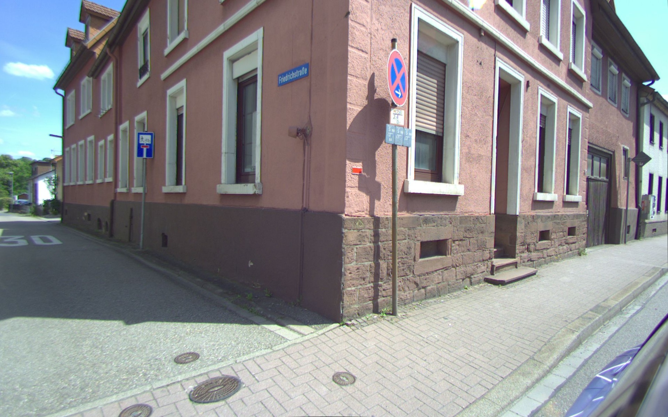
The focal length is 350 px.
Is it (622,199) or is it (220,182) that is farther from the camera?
(622,199)

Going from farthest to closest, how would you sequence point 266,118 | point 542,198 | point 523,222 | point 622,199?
point 622,199, point 542,198, point 523,222, point 266,118

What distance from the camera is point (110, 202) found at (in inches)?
468

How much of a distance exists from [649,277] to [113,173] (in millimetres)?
14865

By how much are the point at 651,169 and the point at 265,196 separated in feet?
58.8

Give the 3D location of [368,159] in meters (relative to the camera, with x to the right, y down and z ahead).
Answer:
(0.44, -0.49, 3.90)

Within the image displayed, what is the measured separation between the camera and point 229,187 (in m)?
5.55

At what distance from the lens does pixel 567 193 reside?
8.53 metres

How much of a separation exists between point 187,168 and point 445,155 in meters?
5.08

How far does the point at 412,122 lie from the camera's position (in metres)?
4.40

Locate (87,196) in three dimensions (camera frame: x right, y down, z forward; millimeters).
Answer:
(-11626, -375, 16577)

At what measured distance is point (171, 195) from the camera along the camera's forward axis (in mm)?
7829

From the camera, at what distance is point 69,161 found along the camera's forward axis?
775 inches

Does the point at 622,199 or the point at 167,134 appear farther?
the point at 622,199

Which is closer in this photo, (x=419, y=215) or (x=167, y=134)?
(x=419, y=215)

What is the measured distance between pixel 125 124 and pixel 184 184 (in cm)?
572

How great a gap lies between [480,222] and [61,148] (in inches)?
959

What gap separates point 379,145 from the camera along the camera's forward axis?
4006mm

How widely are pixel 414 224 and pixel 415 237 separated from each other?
0.57 feet

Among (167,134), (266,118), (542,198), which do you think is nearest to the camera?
(266,118)

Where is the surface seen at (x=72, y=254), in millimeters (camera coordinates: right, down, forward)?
(-5741, 1074, 7721)

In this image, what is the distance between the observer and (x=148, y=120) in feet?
30.1

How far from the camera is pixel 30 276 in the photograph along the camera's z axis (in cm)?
549
